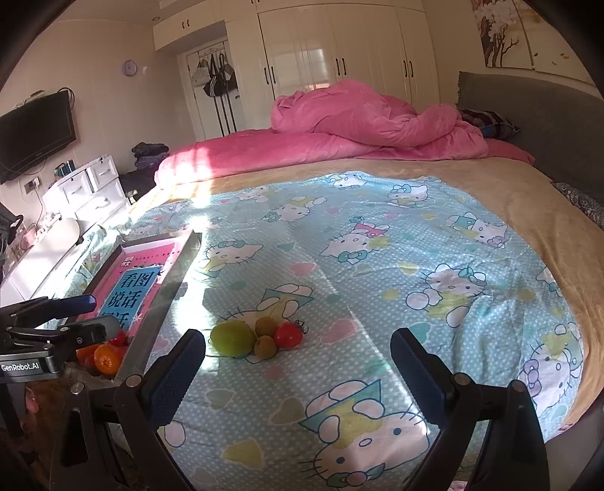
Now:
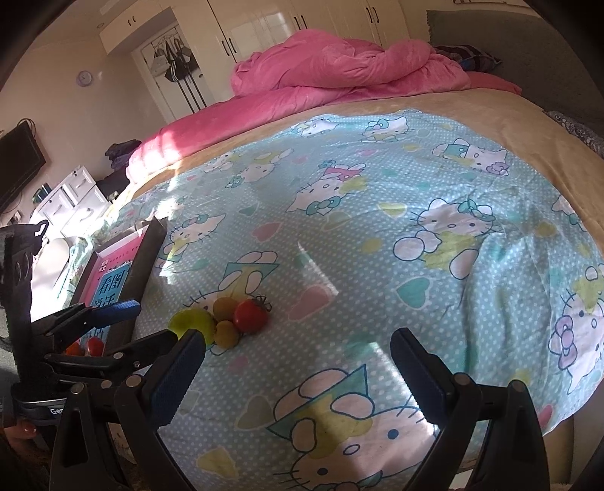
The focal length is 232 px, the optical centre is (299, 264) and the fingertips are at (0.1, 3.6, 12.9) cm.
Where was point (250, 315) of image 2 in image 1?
[290, 334]
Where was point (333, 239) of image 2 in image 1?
[360, 285]
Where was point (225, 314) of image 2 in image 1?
[266, 330]
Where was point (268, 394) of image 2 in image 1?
[302, 396]
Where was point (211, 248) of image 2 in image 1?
[249, 273]
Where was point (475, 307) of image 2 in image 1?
[462, 347]
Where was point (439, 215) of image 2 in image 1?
[443, 277]
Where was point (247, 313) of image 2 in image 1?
[287, 332]
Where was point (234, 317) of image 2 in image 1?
[276, 334]
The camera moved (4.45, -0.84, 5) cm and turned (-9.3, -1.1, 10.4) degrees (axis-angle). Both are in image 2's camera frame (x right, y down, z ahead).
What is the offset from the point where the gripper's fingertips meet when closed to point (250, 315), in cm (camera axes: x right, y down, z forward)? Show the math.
Match in image 1: (290, 334)
Lens distortion: small
Corrected for the turn = (290, 334) rotated by (9.3, 1.1, -10.4) degrees = (304, 295)
Disparity in x = 304 - 250 = 54 px
Pixels from centre = 304 - 299 = 5 px
Depth = (focal length · move right - pixels from centre · move ahead) / disparity = (232 · 4.45 - 5 · 5) / 54 = (1032.4 - 25) / 54 = 1007.4 / 54 = 18.7 cm
Right of the camera ≈ -4.0 cm
Down from the camera ≈ 4.2 cm
Offset = (right, down, depth) - fingertips = (-4.0, 4.2, 18.7) - (0.1, 3.6, 12.9) = (-4.1, 0.6, 5.8) cm
Would the fingertips close on that exact spot? no
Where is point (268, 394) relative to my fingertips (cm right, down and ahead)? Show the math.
Match in image 1: (302, 396)
Lens distortion: too large to triangulate
Depth ≈ 14.0 cm
Right of the camera ≈ -2.1 cm
Down from the camera ≈ 8.9 cm
Offset = (right, down, depth) - fingertips = (-2.1, 8.9, 14.0) - (0.1, 3.6, 12.9) = (-2.2, 5.3, 1.1) cm
Would the fingertips close on that exact spot? no
